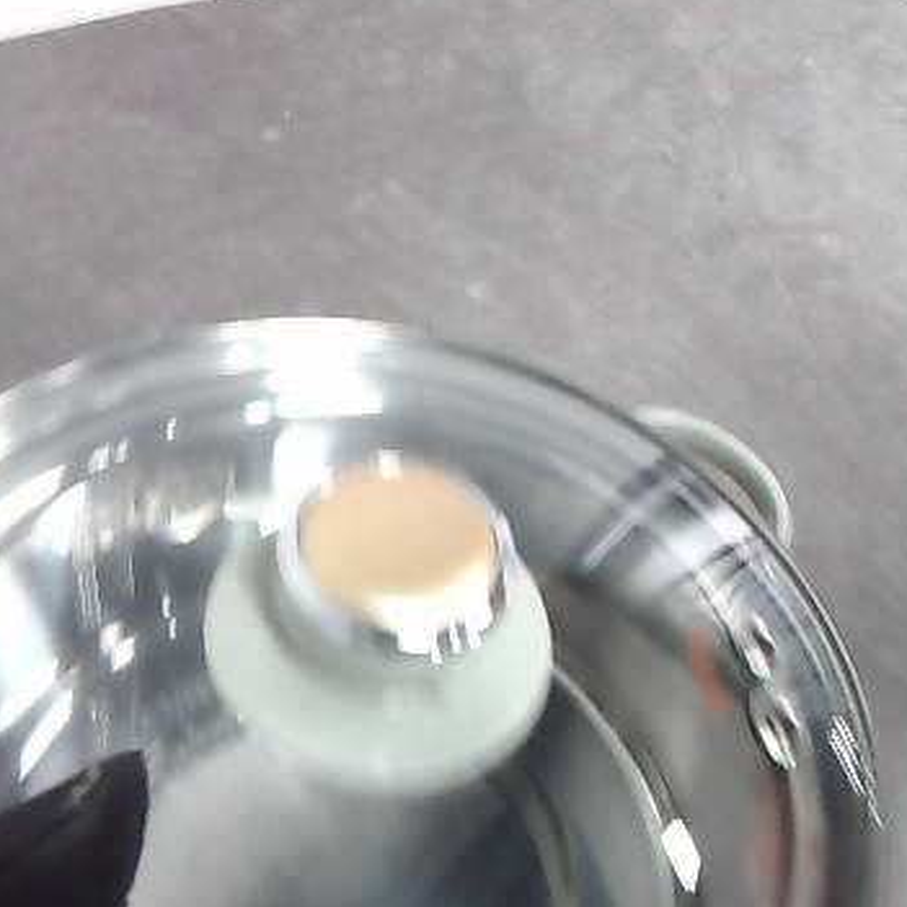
Q1. In which direction and by how much should the end effector translate sideways to align with the lid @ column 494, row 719 (metres)? No need to be exact.
A1. 0.01 meters left

Q2. Along the approach axis only, how far from the fingertips to the lid (metres)? No need to be exact.
A2. roughly 0.09 meters

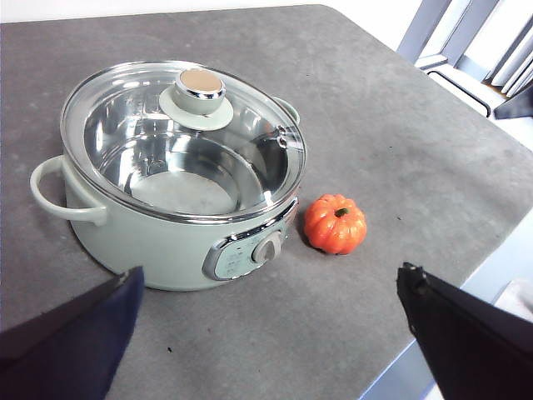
Q3. In which direction and by how much should the end effector translate sideways to align with the pumpkin (metres)? No need to be exact.
A3. 0.08 meters right

Q4. Along the approach axis only, how far from the fingertips to the lid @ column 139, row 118 (metres)? No need to be exact.
A4. roughly 0.34 meters

